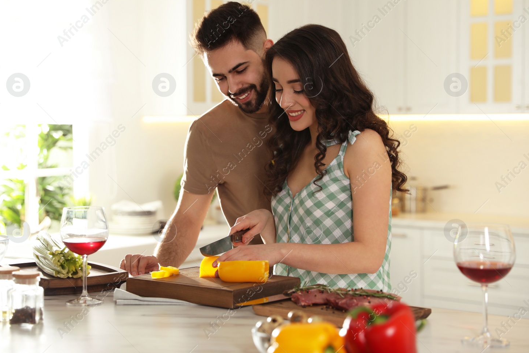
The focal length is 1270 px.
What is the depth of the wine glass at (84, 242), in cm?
266.3
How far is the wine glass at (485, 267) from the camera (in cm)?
236.4
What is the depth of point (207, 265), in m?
2.749
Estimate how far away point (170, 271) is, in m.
2.751
